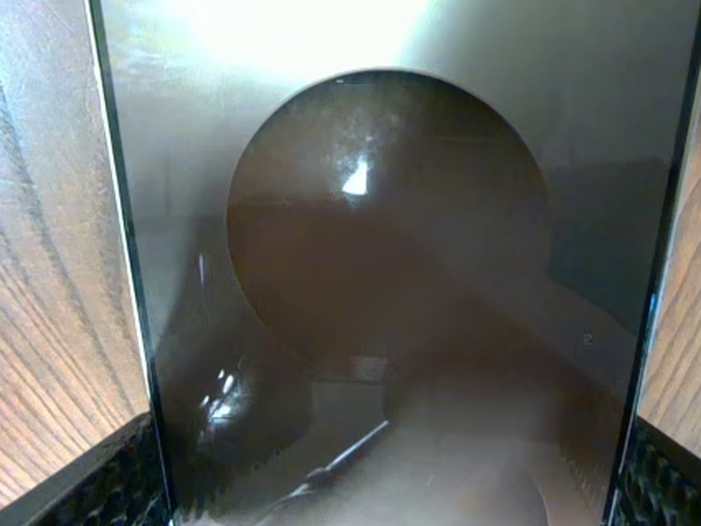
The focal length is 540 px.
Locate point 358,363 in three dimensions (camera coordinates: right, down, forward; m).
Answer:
(0.001, 0.016, 0.083)

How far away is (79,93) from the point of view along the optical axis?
6.88 inches

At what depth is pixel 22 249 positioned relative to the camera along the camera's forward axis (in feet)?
0.681

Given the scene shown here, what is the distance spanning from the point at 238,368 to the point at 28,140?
0.142 m

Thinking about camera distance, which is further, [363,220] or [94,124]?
[94,124]

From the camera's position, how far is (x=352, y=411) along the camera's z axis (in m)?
0.086

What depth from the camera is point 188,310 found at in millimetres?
83

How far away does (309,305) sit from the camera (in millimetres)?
82

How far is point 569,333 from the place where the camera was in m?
0.079

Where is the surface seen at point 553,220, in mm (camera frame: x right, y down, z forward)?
(29, -6, 75)

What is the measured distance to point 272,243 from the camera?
0.079 meters

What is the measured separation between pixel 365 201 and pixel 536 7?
3.4cm

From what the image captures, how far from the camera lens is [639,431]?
76 mm

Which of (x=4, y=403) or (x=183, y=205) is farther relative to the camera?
(x=4, y=403)

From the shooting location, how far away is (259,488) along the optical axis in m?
0.091

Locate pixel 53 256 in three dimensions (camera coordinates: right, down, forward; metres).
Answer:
(-0.111, -0.003, 0.211)

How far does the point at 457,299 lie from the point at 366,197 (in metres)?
0.020

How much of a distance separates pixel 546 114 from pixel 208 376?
0.063 metres

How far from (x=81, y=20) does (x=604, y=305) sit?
0.163 meters

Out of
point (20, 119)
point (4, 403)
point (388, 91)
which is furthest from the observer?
point (4, 403)

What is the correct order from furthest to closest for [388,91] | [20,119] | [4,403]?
[4,403]
[20,119]
[388,91]

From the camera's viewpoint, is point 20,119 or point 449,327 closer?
point 449,327
